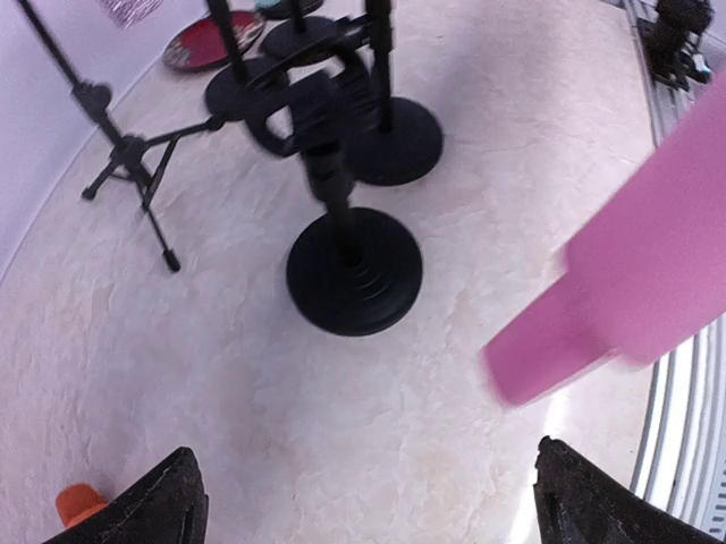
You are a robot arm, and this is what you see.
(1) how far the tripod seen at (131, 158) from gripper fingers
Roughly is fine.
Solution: 36cm.
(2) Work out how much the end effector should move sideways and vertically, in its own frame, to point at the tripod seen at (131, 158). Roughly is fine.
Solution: Left by 22cm, up by 4cm.
